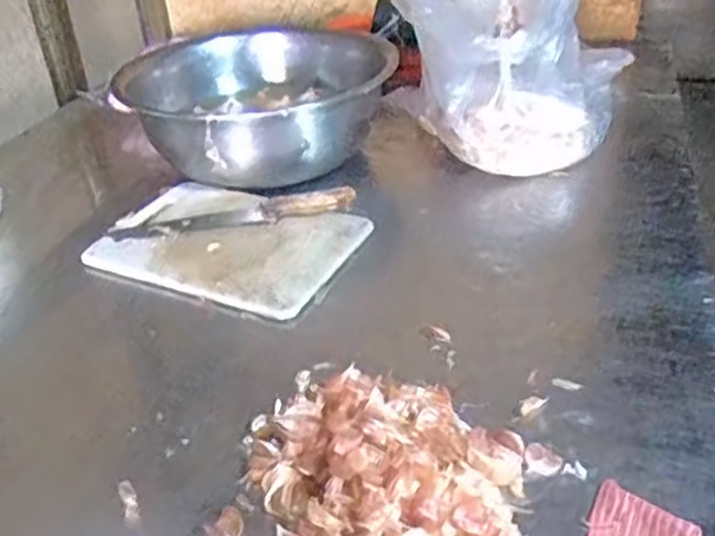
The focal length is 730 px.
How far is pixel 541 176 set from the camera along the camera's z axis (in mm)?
1108

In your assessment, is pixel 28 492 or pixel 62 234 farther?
pixel 62 234

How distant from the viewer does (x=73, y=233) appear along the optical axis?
45.65 inches

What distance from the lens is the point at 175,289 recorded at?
932 mm

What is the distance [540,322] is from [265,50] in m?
0.75

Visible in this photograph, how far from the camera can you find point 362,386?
0.74 m

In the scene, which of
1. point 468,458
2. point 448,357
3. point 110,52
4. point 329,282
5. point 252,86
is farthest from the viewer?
point 110,52

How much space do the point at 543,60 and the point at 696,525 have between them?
730 millimetres

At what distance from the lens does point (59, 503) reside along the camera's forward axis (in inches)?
26.59

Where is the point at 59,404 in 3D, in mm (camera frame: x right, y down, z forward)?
(-321, 147, 792)

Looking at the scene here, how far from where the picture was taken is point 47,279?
1.01 meters

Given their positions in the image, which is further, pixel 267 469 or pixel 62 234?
pixel 62 234

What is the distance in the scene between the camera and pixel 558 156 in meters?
1.11

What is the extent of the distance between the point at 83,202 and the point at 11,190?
13.8cm

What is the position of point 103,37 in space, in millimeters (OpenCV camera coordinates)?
(-586, -533, 1694)

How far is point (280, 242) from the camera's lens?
3.183 feet

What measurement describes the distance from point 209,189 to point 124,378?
0.41 meters

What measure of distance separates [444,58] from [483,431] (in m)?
0.68

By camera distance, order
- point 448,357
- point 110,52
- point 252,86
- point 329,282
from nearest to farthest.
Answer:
point 448,357 → point 329,282 → point 252,86 → point 110,52

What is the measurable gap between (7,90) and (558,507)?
1.34 m

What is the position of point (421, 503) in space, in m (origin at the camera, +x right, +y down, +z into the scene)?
(0.051, 0.189, 0.588)

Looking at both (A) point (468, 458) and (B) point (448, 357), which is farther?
(B) point (448, 357)

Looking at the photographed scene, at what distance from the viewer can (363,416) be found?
0.67 m
